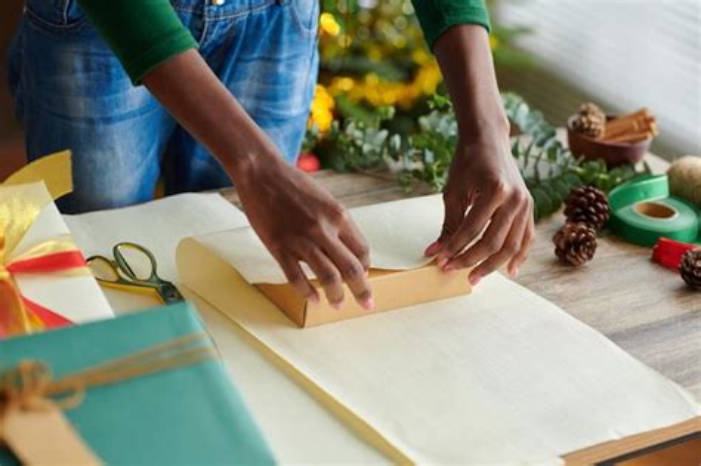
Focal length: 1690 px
(1) More than 0.3 feet wide: is that true of the pine cone at (587, 207)? Yes or no?
Solution: no
(2) Give me the depth of the scissors at (132, 272).
Solution: Close to 6.2 feet.
